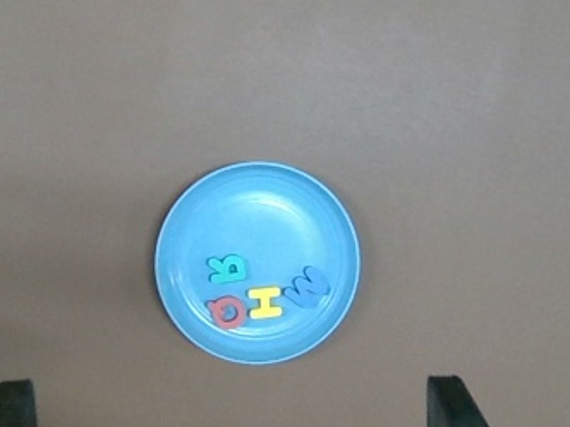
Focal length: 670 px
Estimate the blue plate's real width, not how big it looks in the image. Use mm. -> 196 mm
